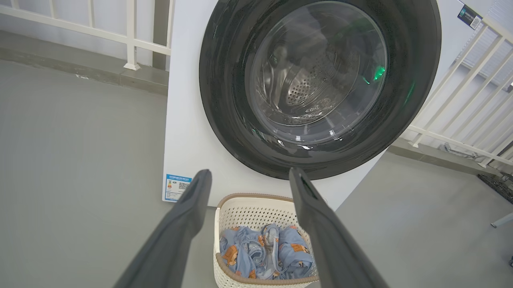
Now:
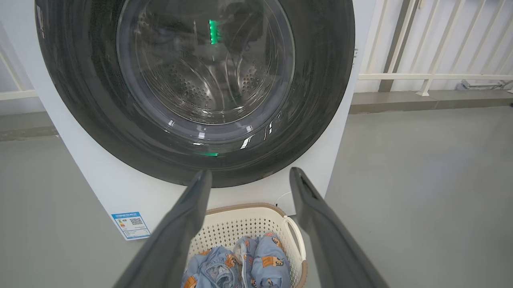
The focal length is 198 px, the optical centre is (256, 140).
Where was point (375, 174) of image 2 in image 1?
[368, 201]
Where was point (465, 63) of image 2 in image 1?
[454, 130]
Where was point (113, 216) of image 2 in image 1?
[167, 176]
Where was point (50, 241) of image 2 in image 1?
[79, 182]
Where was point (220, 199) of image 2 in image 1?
[257, 186]
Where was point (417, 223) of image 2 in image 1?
[397, 248]
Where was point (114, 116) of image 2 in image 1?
[229, 97]
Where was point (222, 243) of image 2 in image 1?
[248, 224]
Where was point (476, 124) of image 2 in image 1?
[448, 183]
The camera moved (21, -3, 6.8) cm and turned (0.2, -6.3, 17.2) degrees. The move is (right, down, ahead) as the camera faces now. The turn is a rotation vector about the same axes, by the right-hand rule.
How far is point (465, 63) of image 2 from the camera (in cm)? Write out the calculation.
In image 1: (454, 130)
Lens distortion: too large to triangulate
Estimated depth ≈ 134.4 cm
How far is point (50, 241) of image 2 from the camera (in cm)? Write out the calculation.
In image 1: (79, 182)
Lens distortion: too large to triangulate
Estimated depth ≈ 54.0 cm
